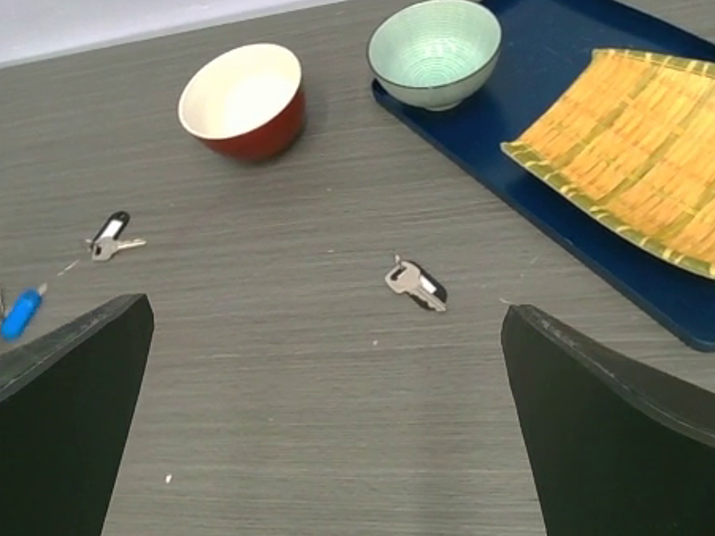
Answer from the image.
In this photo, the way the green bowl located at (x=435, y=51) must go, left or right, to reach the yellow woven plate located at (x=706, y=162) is right.
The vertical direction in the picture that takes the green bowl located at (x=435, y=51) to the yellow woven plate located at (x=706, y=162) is down.
